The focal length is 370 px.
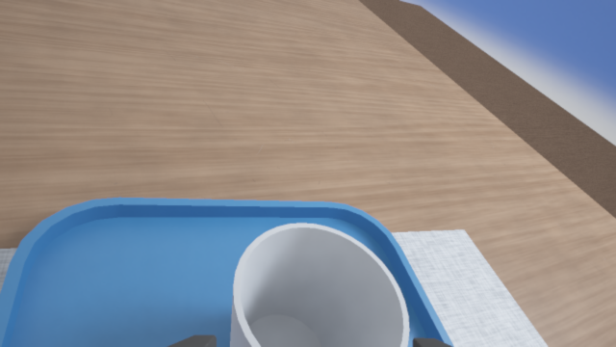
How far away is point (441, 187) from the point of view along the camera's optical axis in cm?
43.5

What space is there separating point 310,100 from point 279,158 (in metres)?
0.140

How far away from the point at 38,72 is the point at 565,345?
52.6 centimetres

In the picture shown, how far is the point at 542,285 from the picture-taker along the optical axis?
364 mm

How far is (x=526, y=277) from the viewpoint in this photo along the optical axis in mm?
365

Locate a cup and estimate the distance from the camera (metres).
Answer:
[315, 293], 0.231 metres

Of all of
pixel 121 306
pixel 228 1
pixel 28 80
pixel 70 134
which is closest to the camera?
pixel 121 306

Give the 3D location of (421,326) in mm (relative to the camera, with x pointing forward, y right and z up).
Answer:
(277, 83, -113)

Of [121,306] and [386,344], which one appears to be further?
[121,306]

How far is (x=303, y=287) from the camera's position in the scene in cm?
23.0

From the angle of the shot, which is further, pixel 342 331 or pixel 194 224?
pixel 194 224

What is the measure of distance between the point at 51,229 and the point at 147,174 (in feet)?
0.283

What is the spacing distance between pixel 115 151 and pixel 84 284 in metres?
0.125

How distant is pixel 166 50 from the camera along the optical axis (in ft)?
1.501

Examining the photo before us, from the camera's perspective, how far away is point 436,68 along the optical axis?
763mm

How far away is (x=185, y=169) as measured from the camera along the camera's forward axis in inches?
12.62

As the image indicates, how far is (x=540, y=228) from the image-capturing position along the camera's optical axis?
440 mm

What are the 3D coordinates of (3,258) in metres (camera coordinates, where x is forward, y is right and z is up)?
(0.218, -0.177, -0.050)
